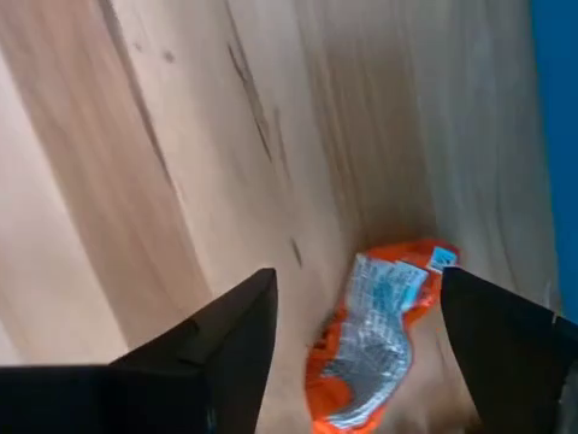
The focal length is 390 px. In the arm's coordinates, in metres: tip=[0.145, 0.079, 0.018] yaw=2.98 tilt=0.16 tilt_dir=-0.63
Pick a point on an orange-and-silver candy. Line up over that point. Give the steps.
Orange-and-silver candy: pixel (371, 328)
Spot straight below the gripper: (369, 258)
Gap right in the picture: about 0.002 m
Gap up in the picture: about -0.022 m
Picture right, in the arm's axes = (cos(yaw), sin(yaw)) = (cos(2.98), sin(2.98)) = (-0.987, 0.161)
Picture up, in the arm's axes = (-sin(yaw), cos(yaw)) = (-0.161, -0.987)
Move = gap right * picture right + gap up * picture up = 0.002 * (-0.987, 0.161) + (-0.022) * (-0.161, -0.987) = (0.002, 0.022) m
New position = tip + move = (0.145, 0.079) + (0.002, 0.022) = (0.147, 0.101) m
Length of the move = sqrt(0.002^2 + 0.022^2) = 0.022 m
Already lined up (within 0.02 m)? 0.022 >= 0.02, so no
